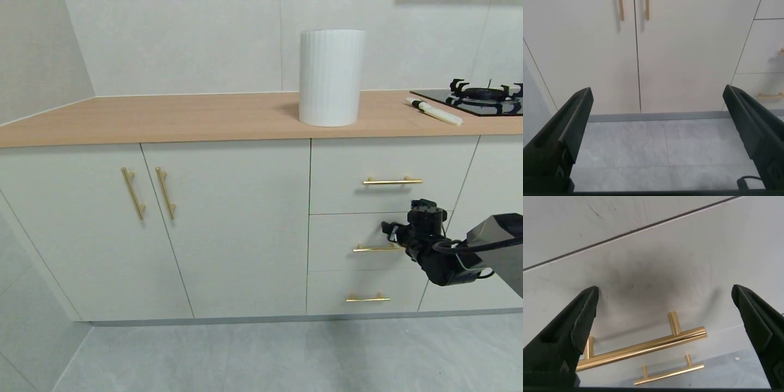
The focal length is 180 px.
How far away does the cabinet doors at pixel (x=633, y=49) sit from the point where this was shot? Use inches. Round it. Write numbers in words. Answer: twenty-seven inches
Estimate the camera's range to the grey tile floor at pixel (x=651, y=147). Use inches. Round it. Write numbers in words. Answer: thirty-five inches
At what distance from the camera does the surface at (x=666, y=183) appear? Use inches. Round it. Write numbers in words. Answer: thirty inches
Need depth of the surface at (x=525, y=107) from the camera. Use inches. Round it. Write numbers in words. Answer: twenty-six inches
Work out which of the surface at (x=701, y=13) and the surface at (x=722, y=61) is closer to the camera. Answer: the surface at (x=701, y=13)
